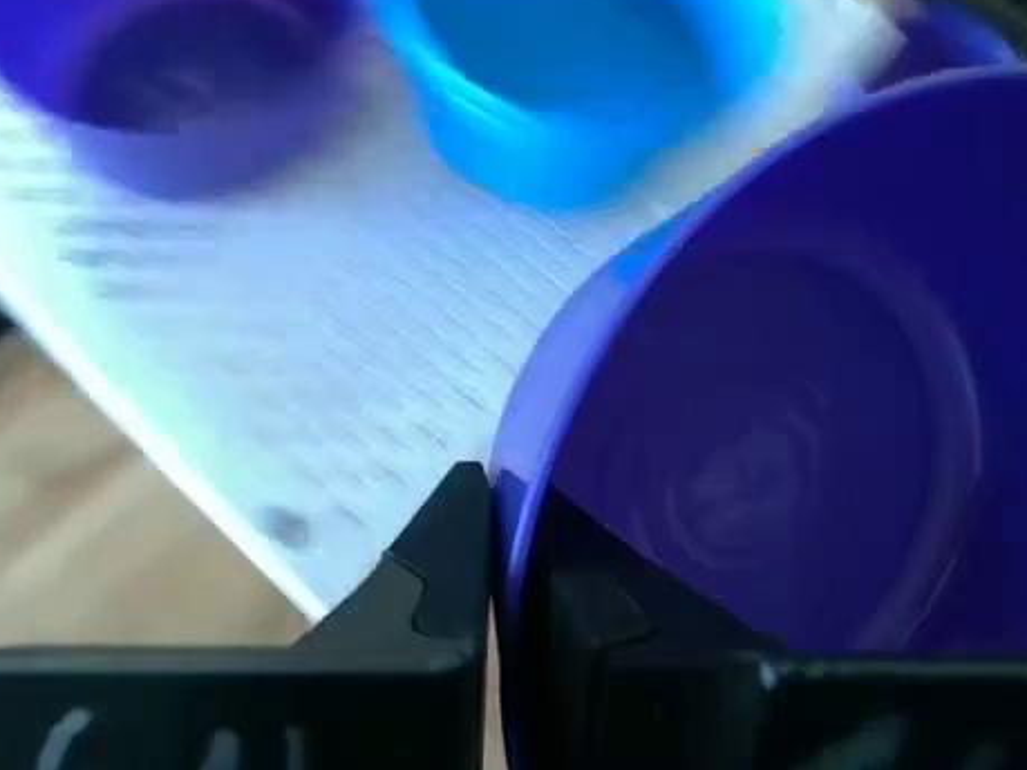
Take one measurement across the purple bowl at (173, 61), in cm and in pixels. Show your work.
True size ≈ 9.9 cm
Opposite edges: (5, 82), (341, 82)
Size in pixels = 341 − 5 = 336 px
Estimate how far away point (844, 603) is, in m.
0.14
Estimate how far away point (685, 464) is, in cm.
13.3
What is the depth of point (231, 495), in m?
0.20
